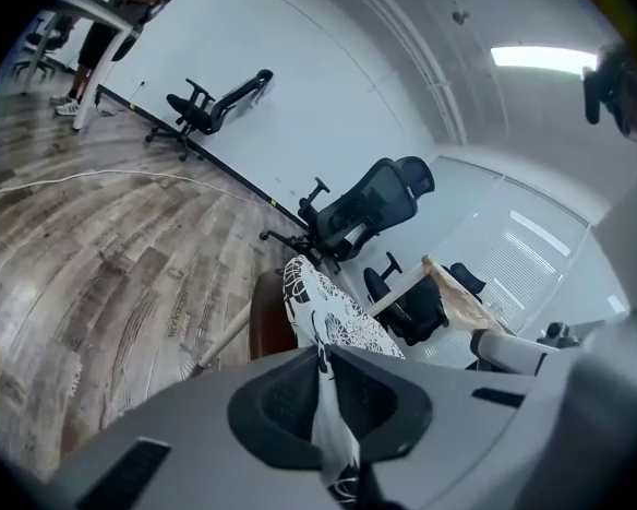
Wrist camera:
Between pixel <314, 227> and pixel <293, 143>, the one closer to the camera is pixel <314, 227>.
Pixel <295, 161> sits 1.91 m from the camera.
A string stretched from pixel <235, 230> to pixel <428, 248> would measure 1.84 m.
Pixel <273, 161> appears at a camera distance of 1.85 m.
Pixel <235, 230> sits 1.07 m from the camera.
The segment joining pixel <273, 161> and pixel <314, 227> has a length of 1.39 m.
